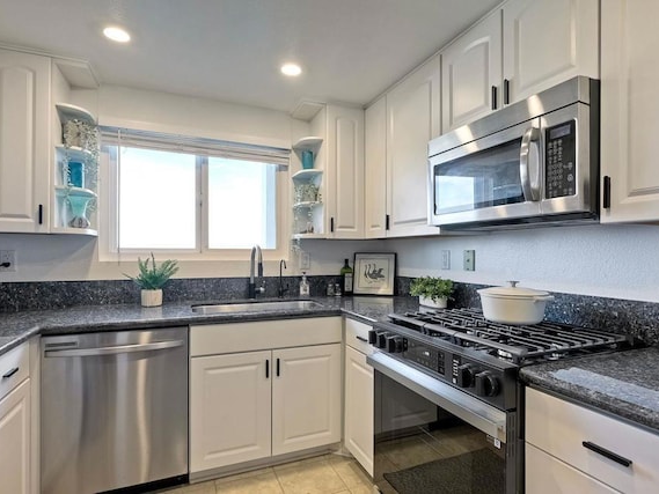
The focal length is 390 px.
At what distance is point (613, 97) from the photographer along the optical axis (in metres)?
1.19

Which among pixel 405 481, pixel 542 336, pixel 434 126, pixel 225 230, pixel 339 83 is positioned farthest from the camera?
pixel 225 230

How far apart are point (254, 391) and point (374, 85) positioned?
1941 millimetres

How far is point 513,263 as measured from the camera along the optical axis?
1.95 m

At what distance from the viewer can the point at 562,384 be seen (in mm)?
974

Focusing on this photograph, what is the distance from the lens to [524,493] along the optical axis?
1090mm

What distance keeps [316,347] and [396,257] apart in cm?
102

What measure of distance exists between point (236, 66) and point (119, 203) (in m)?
1.17

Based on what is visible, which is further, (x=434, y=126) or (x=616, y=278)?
(x=434, y=126)

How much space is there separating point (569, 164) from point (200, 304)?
2118 millimetres

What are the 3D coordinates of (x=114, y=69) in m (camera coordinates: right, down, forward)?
(-1.23, -1.02, 2.26)

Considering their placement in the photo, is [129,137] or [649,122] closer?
[649,122]

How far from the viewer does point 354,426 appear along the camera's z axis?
2.10 m

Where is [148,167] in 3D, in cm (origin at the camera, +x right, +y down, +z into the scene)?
(-121, -54, 264)

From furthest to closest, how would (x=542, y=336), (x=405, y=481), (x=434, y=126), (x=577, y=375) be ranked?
(x=434, y=126)
(x=405, y=481)
(x=542, y=336)
(x=577, y=375)

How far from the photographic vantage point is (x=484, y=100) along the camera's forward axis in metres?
1.70

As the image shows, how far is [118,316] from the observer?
1992 mm

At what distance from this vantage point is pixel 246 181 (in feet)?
9.48

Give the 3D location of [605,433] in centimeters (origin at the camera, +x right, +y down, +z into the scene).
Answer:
(64, 43, 88)

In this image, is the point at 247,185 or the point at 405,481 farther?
the point at 247,185

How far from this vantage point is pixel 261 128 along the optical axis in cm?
282

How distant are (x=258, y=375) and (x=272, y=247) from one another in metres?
1.07

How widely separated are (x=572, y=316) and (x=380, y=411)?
0.95 meters
